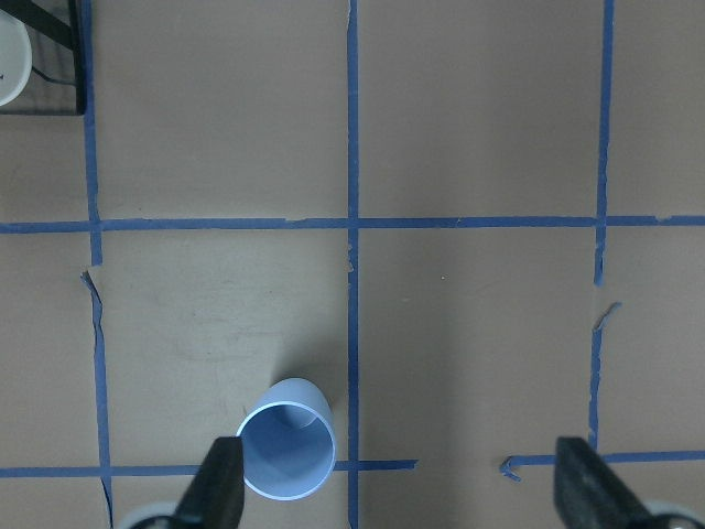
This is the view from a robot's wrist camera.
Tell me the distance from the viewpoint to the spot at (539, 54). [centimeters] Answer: The range from the camera to the spot at (539, 54) is 48 cm.
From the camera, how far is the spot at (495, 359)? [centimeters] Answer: In camera coordinates, the spot at (495, 359) has a depth of 50 cm.
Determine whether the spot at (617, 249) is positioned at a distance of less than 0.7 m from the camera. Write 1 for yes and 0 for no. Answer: 1
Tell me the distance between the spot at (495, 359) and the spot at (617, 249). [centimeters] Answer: Taking depth into account, the spot at (495, 359) and the spot at (617, 249) are 16 cm apart.
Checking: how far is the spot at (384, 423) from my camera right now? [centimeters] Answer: Measured from the camera, the spot at (384, 423) is 51 cm away.
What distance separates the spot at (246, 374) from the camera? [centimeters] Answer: From where the picture was taken, the spot at (246, 374) is about 50 cm away.
